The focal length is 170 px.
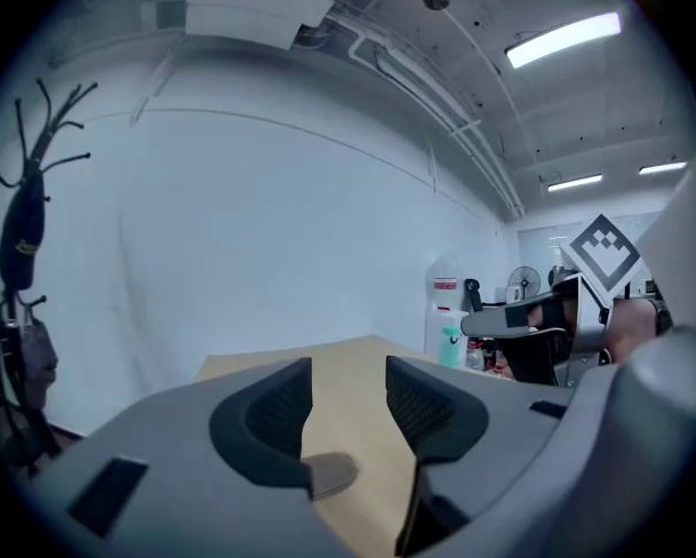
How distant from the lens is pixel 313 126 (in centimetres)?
113.0

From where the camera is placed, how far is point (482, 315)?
0.160 m

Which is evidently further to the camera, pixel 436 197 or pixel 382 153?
pixel 436 197

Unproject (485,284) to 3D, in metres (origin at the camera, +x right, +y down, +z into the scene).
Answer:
(2.563, 0.116, 2.766)

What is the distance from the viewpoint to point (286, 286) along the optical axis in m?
1.025

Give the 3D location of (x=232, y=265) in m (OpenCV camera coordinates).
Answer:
(-0.643, -0.069, 0.872)

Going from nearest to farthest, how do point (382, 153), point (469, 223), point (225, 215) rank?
1. point (225, 215)
2. point (382, 153)
3. point (469, 223)

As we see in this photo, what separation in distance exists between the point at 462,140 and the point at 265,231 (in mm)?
2796

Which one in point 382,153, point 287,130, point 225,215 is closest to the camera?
point 225,215

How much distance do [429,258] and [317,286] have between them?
1292 mm

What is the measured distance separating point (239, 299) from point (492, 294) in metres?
4.144

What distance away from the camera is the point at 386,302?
4.716 feet

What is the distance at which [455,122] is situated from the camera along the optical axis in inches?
59.96

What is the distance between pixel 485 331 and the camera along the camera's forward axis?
0.506ft

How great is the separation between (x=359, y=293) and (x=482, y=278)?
9.025 feet

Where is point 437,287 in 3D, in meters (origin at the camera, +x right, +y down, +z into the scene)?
(0.907, 0.092, 1.662)

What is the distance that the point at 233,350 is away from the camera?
2.791 ft

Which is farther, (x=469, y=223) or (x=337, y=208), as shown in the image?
(x=469, y=223)

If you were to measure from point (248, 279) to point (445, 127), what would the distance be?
273.2 cm

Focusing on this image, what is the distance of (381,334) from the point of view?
1394 mm

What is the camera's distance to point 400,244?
1.553m

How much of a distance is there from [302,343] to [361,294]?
55.1 centimetres

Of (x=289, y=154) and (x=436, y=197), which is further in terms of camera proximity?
(x=436, y=197)
